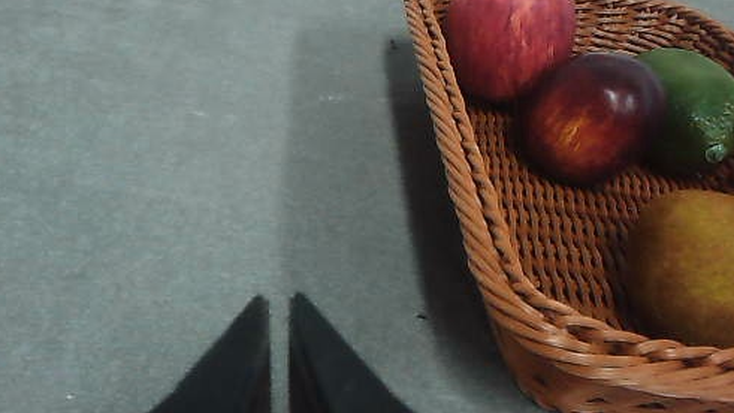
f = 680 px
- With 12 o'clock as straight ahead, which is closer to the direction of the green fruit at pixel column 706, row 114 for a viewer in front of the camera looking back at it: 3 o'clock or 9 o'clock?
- 9 o'clock
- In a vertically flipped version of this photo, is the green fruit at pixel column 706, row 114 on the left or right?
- right
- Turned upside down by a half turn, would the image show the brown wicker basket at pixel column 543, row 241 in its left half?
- yes
